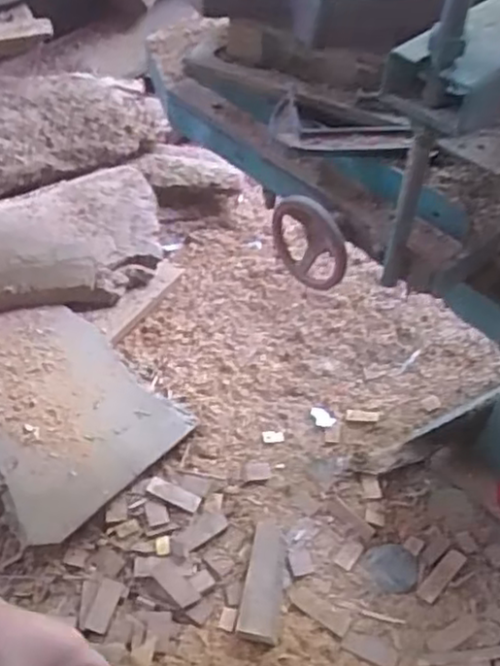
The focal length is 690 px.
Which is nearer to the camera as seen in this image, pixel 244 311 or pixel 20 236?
pixel 20 236

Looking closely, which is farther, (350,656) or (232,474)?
(232,474)

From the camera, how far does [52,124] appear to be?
6.497ft

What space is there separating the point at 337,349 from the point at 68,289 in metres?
0.709

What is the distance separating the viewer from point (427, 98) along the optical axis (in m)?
0.770

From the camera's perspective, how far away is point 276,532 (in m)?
1.441

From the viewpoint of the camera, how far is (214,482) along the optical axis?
151.5 cm

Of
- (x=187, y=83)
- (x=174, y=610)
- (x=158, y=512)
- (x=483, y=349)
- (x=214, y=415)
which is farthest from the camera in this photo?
(x=483, y=349)

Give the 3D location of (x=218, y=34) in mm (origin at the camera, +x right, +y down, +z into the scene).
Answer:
(-53, -486, 1194)

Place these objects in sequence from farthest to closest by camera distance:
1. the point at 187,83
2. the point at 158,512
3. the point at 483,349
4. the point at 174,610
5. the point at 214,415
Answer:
the point at 483,349 > the point at 214,415 > the point at 158,512 > the point at 174,610 > the point at 187,83

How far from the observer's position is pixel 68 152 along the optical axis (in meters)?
1.960

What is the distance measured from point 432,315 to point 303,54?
94.0 cm

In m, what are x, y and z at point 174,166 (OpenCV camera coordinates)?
(-0.228, -0.489, 2.115)

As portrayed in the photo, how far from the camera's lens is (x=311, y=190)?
40.71 inches

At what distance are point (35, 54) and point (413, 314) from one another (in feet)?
4.404

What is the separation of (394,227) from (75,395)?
2.983 ft

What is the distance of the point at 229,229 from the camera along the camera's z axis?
2122 mm

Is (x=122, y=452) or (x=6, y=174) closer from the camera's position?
(x=122, y=452)

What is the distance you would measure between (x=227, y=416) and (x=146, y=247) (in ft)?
1.720

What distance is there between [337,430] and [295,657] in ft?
1.821

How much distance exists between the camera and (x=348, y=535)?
4.744ft

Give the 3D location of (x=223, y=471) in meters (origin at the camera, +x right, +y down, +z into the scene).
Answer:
(-0.060, 0.316, 1.540)

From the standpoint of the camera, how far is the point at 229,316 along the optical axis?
6.247ft
